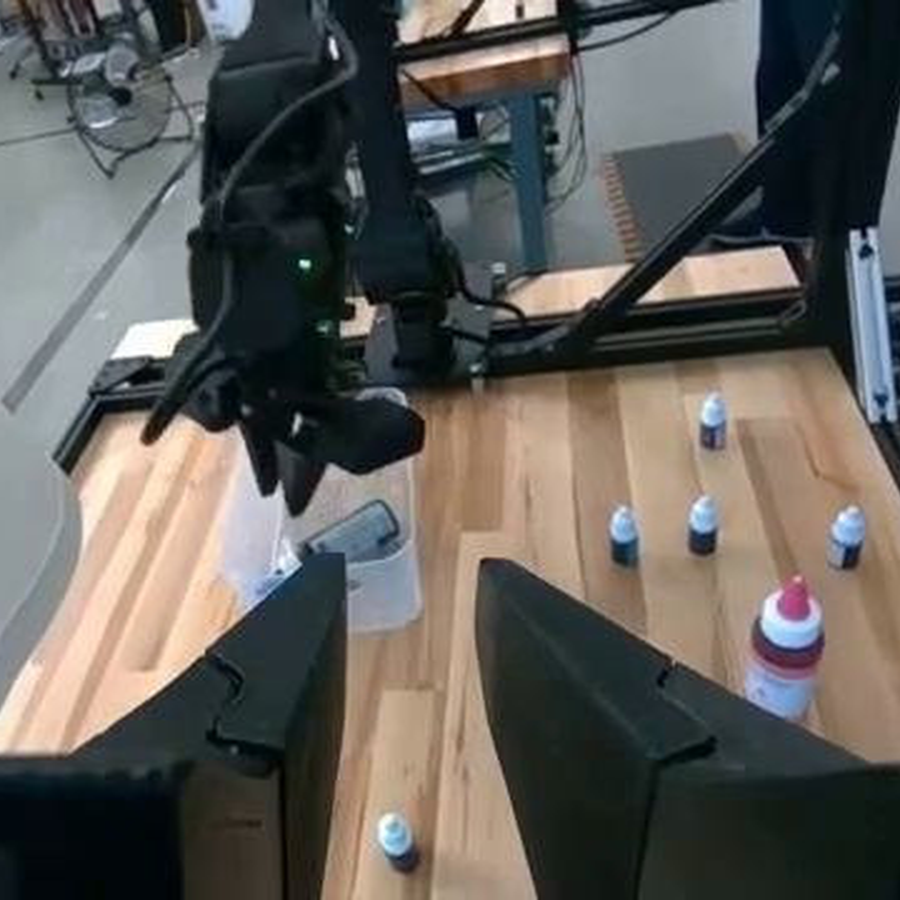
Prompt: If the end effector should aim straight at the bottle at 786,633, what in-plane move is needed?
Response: Shift 219 mm to the right and 178 mm down.

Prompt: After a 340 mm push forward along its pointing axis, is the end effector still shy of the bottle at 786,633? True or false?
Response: false

